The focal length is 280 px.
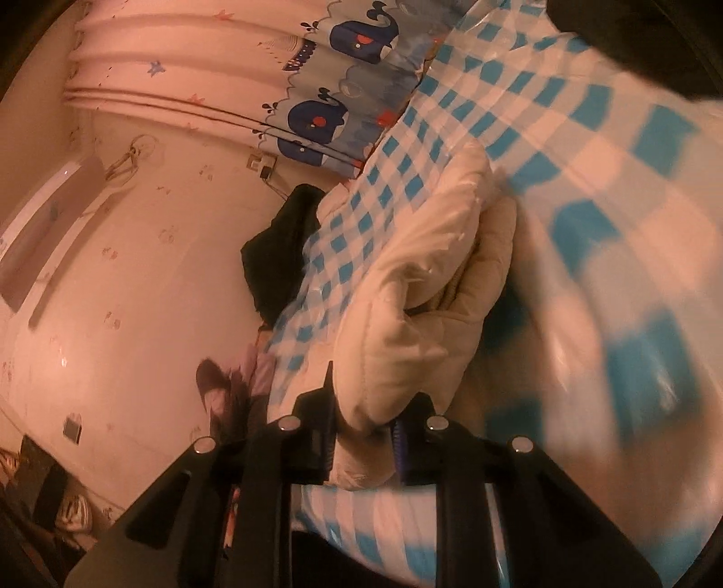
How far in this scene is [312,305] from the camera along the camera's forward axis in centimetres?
87.3

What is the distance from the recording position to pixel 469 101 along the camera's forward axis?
1.347 ft

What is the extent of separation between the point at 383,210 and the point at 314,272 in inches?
13.21

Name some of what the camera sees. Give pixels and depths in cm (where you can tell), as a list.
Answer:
- dark garment (280, 244): 104.8 cm
- jacket (406, 326)

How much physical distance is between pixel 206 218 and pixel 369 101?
37.79 inches

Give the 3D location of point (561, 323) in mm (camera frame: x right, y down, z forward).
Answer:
(134, 14, 154)

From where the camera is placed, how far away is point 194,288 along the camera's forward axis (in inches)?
40.64

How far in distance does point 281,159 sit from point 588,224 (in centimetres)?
130.1

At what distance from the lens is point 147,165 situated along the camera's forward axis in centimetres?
113.7

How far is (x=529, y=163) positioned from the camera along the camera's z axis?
237mm

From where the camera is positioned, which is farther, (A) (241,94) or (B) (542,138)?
(A) (241,94)

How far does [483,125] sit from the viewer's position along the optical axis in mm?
357

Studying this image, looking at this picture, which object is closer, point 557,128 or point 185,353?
point 557,128

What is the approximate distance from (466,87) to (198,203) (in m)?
1.362

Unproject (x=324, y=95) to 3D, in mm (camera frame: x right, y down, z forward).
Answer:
(-145, -762, 811)

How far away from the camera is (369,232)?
2.475ft

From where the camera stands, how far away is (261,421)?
0.680 metres

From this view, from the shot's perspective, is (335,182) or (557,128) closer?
(557,128)
